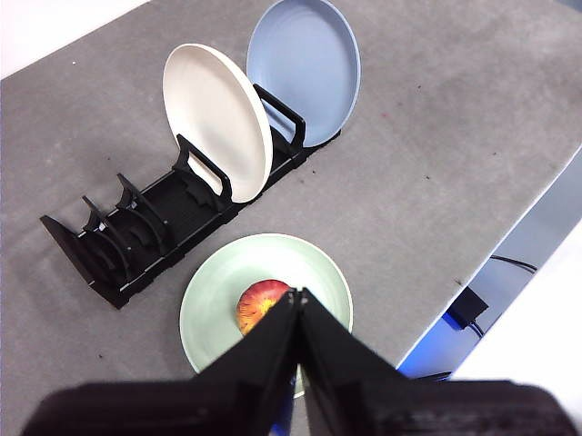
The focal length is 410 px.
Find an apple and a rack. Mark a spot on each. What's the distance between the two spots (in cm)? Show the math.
Apple: at (264, 294), depth ≈ 46.7 cm
Rack: at (125, 245), depth ≈ 46.9 cm
Gap across the image ≈ 16.6 cm
Depth gap = 46.9 - 46.7 = 0.2 cm
Total distance = sqrt(gap across the image^2 + depth gap^2) = sqrt(16.6^2 + 0.2^2) = 16.6 cm
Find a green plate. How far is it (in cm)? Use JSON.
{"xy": [257, 258], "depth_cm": 53.5}
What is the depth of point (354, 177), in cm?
60.6
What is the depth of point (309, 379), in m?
0.10
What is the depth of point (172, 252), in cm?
52.9
